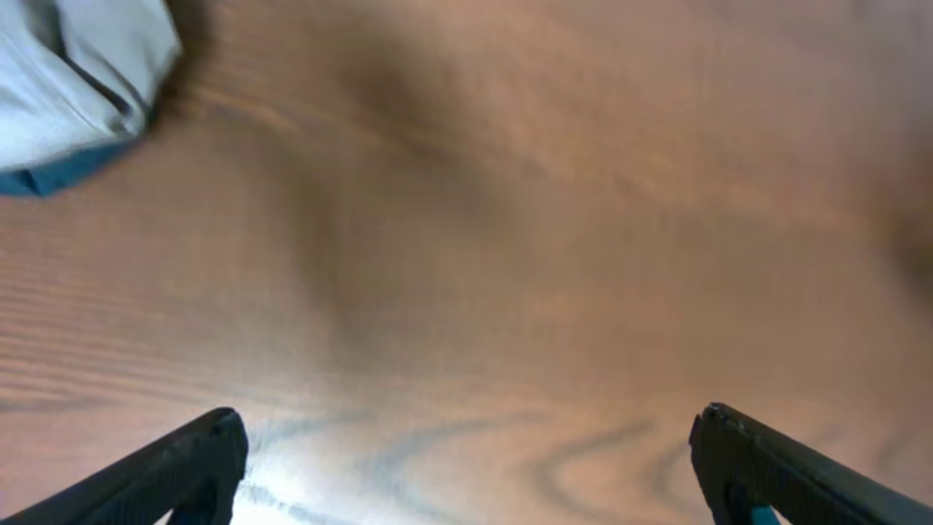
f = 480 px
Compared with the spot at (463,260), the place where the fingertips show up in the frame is lower.
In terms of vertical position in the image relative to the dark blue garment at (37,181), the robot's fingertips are further down.
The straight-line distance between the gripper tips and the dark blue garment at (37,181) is 27.4 centimeters.
